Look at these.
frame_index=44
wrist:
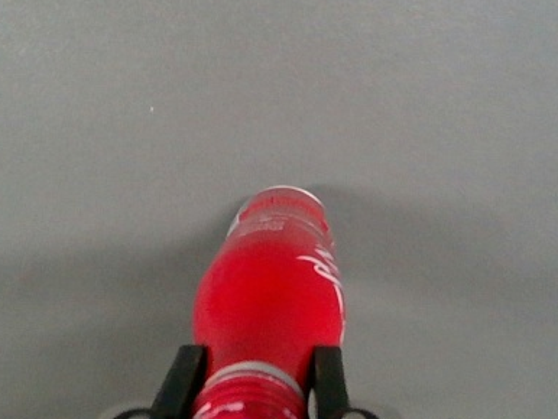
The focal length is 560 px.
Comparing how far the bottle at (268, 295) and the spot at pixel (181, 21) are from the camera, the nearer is the bottle at (268, 295).
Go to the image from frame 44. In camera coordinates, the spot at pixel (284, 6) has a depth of 0.29 m.
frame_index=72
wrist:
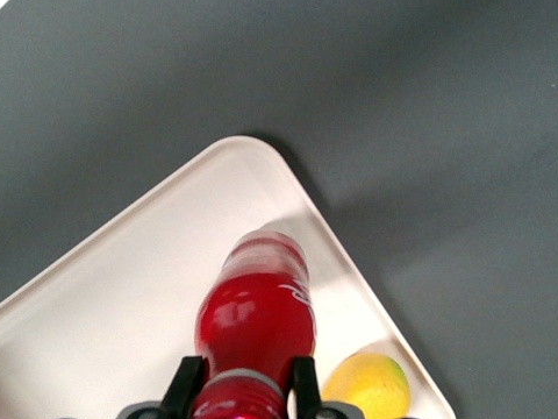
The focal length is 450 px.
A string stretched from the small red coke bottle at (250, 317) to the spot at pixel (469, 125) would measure 0.20 m.
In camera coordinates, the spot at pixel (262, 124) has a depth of 0.29 m.
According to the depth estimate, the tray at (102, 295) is 0.32 m from the camera.
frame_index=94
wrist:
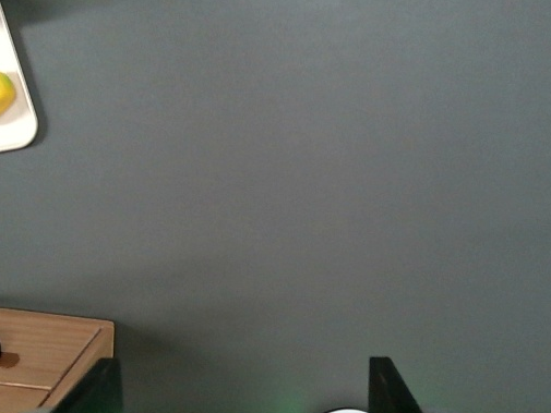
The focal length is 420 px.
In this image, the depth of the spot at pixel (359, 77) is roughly 0.55 m.
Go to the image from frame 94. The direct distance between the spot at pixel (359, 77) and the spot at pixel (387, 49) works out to 0.05 m.
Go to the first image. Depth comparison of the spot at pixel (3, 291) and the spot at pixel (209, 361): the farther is the spot at pixel (3, 291).
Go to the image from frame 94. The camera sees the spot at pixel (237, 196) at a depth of 0.58 m.
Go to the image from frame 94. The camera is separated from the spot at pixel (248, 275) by 0.61 m.
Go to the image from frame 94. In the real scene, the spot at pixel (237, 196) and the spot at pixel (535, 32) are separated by 0.44 m, point to point.
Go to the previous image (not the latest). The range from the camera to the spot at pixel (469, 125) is 0.28 m.
